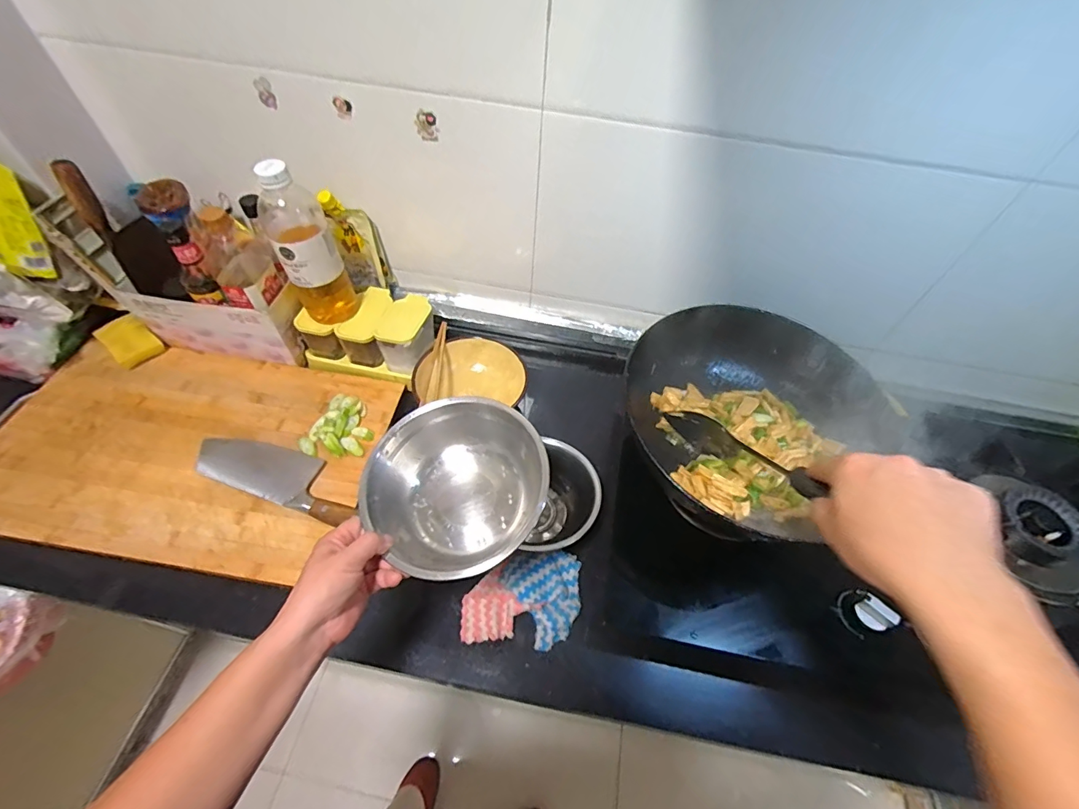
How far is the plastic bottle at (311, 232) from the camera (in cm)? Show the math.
Edge pixels: (258, 162), (349, 319)
Real size: about 26.5 cm
Size in pixels = sqrt((349 - 258)^2 + (319 - 162)^2) = 181 px
Focal length: about 470 px
Distance = focal length * real size / size in pixels = 470 * 26.5 / 181 = 68.8 cm
